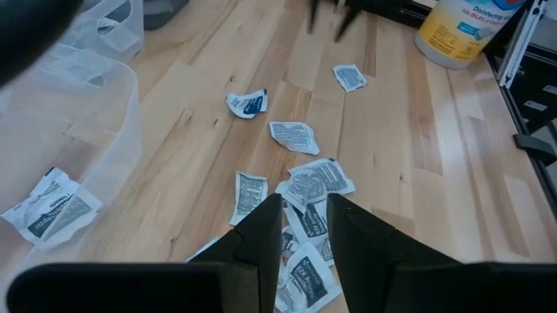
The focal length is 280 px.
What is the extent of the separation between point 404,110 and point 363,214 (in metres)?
0.34

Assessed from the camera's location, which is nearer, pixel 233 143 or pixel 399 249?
pixel 399 249

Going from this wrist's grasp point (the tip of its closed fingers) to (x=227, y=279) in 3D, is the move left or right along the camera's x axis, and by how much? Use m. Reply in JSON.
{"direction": "left", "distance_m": 0.017}

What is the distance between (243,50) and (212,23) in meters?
0.07

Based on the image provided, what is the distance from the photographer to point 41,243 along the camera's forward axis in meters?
0.20

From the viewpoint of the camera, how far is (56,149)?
0.24 m

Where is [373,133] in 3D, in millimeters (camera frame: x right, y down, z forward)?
(114, -31, 344)

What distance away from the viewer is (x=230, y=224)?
0.24 m

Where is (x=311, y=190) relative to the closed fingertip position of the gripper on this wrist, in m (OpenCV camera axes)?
(0.019, 0.011, 0.154)

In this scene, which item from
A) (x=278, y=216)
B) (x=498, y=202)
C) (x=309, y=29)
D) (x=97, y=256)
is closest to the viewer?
(x=278, y=216)

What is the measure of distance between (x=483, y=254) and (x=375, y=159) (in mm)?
139

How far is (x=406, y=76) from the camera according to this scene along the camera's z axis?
438mm

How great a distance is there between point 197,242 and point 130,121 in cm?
10.7

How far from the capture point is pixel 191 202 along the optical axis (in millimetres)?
242

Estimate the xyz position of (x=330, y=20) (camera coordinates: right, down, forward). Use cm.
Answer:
(8.7, -24.3, 49.1)

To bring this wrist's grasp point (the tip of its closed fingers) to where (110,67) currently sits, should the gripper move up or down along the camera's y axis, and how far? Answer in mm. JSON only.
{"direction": "up", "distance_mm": 88}

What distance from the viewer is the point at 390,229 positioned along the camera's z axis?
0.245ft

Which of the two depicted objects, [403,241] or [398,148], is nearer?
[403,241]

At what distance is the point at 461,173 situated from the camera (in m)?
0.34

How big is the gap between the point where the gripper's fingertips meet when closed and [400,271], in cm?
5.6

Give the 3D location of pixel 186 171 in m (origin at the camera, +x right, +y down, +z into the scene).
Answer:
(-0.086, 0.012, 0.258)

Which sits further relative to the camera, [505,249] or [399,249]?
[505,249]

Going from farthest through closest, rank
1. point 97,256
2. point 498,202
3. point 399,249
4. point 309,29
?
point 309,29 > point 498,202 > point 97,256 > point 399,249

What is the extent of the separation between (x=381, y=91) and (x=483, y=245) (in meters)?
0.23

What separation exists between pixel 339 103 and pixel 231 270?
1.138ft

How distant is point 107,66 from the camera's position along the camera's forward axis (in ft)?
0.69

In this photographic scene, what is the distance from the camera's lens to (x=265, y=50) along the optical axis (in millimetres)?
396
